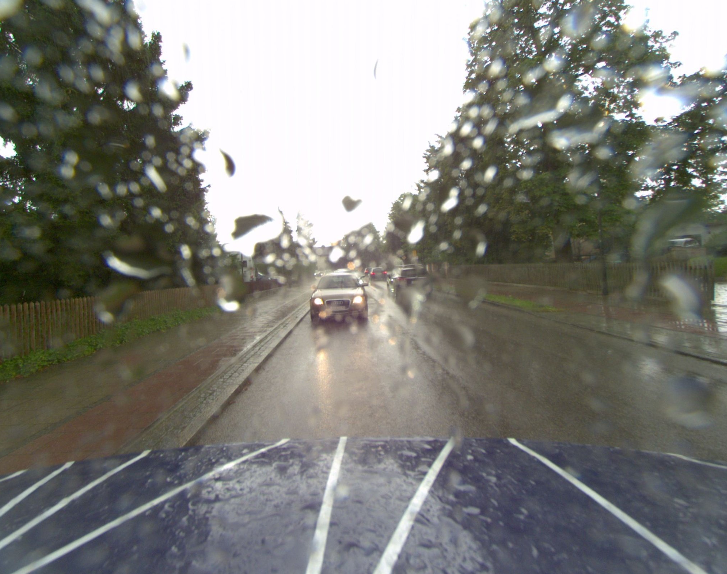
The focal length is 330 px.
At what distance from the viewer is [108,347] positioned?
254 inches

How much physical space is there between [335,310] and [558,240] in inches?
506

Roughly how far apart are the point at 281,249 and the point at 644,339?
36528 millimetres

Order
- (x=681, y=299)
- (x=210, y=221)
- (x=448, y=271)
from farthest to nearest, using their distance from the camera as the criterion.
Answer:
(x=448, y=271) > (x=210, y=221) > (x=681, y=299)

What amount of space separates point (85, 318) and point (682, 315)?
1387cm

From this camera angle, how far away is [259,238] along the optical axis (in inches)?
1507

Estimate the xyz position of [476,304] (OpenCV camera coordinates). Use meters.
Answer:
(4.35, 0.66, 13.09)

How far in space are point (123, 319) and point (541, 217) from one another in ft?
55.4

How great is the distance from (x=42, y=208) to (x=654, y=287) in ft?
49.2

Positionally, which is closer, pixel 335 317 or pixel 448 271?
pixel 335 317

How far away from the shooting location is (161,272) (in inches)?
479

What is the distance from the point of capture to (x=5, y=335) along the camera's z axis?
4558 mm

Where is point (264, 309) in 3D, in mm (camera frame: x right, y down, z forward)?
(-4362, 955, 14074)

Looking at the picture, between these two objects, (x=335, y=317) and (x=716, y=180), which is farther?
(x=716, y=180)

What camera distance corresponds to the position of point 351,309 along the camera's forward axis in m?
9.20

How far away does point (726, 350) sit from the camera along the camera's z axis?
5.70 m

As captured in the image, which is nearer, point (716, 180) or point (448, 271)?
point (716, 180)

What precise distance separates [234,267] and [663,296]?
14.3 meters

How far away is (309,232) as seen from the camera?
5065 centimetres

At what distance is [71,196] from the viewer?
5.91 meters

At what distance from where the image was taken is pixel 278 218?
38.9m

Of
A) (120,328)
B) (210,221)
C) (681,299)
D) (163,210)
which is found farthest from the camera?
(210,221)

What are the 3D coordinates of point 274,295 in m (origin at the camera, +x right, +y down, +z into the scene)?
(-6.14, 0.54, 22.03)
